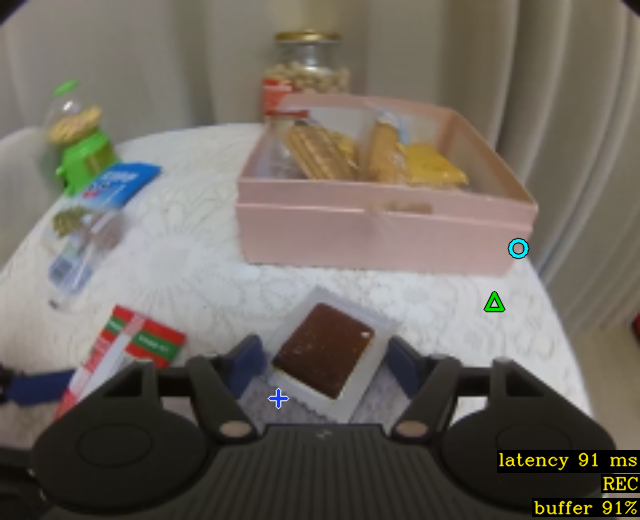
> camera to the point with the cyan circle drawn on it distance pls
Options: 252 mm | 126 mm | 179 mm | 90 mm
179 mm
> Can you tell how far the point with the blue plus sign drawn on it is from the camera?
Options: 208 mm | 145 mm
145 mm
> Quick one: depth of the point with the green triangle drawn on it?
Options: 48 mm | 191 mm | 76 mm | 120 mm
191 mm
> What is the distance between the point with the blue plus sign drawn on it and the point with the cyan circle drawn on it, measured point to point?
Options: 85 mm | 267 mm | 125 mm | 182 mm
182 mm
